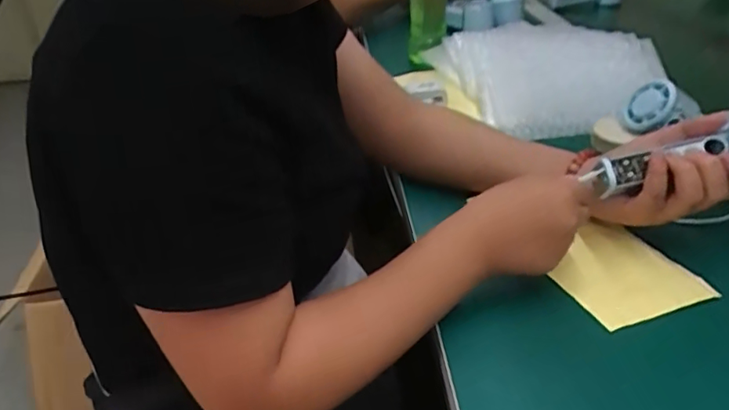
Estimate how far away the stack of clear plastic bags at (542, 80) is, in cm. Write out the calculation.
Edge pixels: (432, 67), (651, 41)
Real size ≈ 31.6 cm
Size in pixels = √((651 - 432)² + (67 - 41)²) = 221 px
Focal length ≈ 540 px
Depth = focal length · real size / size in pixels = 540 · 31.6 / 221 = 77.2 cm
